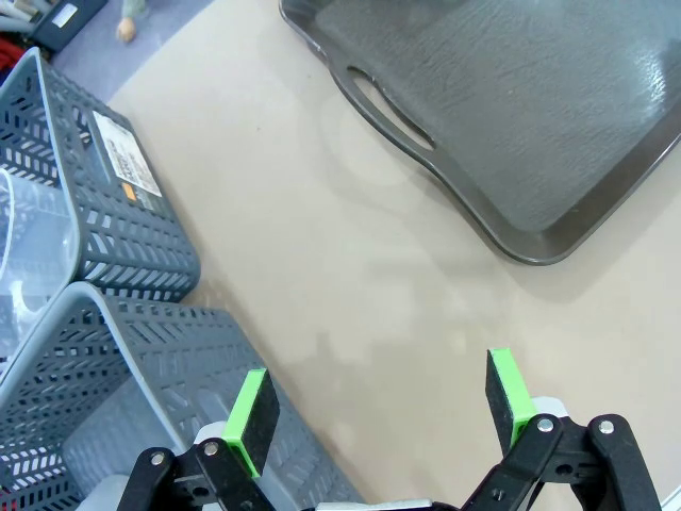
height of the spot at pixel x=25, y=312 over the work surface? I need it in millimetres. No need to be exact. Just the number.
39
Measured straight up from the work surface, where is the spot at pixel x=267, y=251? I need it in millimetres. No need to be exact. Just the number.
0
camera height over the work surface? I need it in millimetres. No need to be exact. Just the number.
246
